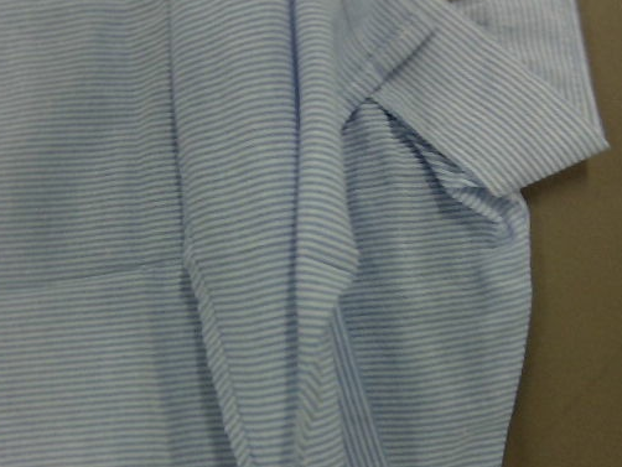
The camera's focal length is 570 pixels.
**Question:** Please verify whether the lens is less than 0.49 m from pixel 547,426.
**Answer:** Yes

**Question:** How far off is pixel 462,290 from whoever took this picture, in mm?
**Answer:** 214

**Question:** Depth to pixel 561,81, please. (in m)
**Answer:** 0.223

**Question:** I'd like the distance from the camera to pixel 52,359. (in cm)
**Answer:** 21.9

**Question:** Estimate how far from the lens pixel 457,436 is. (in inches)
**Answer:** 8.1

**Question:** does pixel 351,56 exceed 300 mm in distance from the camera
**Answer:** No

